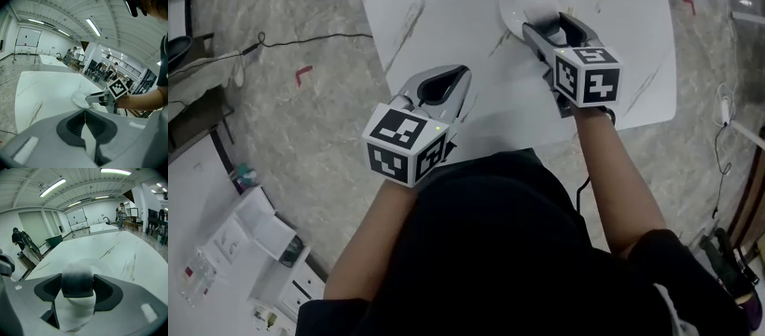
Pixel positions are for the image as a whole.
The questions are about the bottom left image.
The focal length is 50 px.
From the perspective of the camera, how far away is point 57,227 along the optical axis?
3630 millimetres

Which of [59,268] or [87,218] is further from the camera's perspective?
[87,218]

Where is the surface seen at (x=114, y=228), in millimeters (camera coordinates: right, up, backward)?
(828, 612, -1153)

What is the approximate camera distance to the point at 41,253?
7.175 ft

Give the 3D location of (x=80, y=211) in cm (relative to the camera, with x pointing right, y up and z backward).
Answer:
(-14.2, 257.9, -264.4)

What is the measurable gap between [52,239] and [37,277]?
9.302 ft

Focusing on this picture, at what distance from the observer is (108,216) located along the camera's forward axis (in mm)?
4398

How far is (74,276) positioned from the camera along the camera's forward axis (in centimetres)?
9.3

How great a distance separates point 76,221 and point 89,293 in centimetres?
373.8

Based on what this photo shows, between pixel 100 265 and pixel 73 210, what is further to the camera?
pixel 73 210

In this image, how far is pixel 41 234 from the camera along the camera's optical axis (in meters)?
2.33

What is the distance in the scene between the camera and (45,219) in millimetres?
2392

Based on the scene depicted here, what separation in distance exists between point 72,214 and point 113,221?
4507mm

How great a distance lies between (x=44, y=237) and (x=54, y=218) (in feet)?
6.52

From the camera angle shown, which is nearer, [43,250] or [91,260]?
[91,260]

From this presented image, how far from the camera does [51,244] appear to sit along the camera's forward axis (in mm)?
2643

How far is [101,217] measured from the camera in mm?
4519
